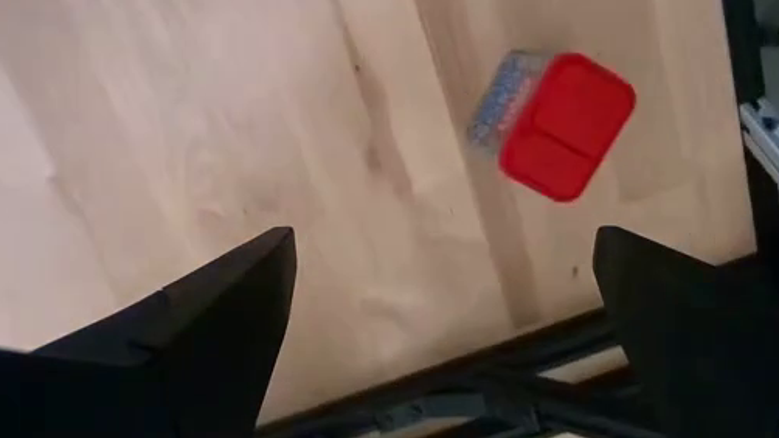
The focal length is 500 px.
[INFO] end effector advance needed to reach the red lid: 5.2 inches
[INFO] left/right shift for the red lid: right: 2.8 inches
